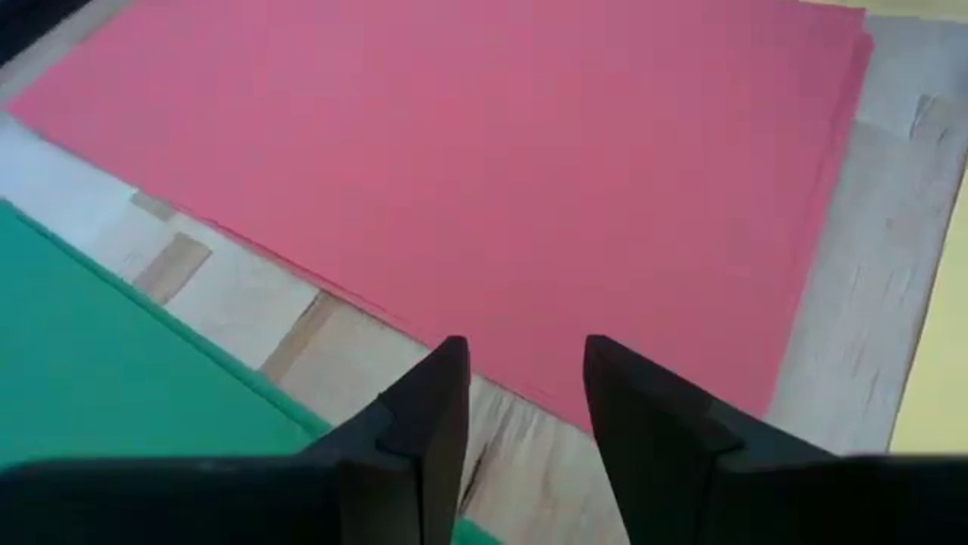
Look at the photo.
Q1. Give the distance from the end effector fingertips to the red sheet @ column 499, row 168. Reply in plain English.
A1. The red sheet @ column 499, row 168 is located 111 mm from the end effector's fingertips.

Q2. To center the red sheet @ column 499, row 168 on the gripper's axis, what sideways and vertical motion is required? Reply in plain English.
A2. Aligning the claw with the red sheet @ column 499, row 168 in gripper coordinates takes 6 mm left and 28 mm up.

